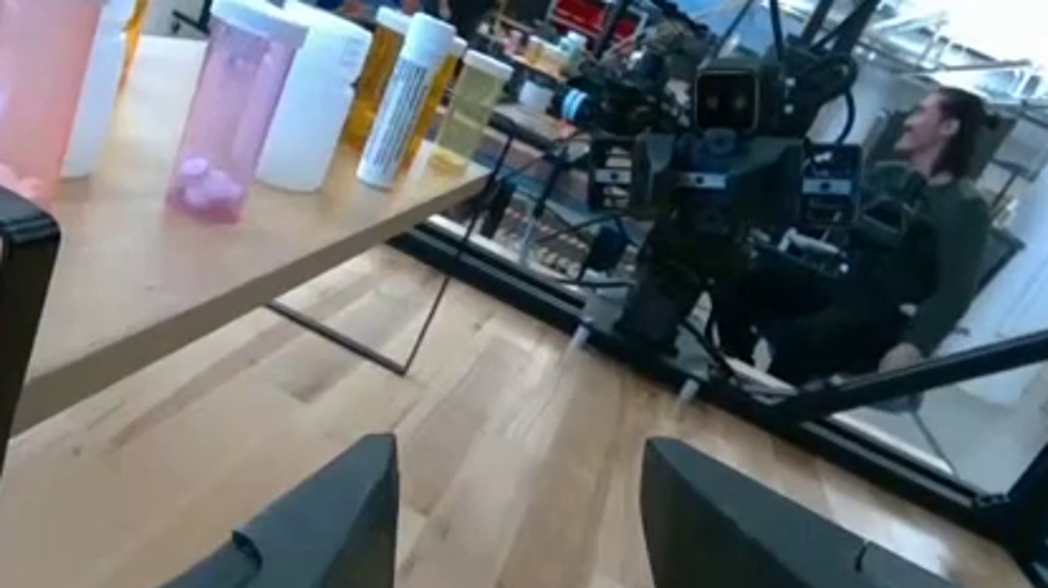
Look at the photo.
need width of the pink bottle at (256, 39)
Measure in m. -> 0.021 m.
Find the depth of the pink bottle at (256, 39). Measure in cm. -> 21.5 cm.
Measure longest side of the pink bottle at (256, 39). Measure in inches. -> 2.4 in.
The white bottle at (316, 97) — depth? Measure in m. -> 0.288 m.
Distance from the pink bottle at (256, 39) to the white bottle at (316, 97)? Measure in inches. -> 2.9 in.
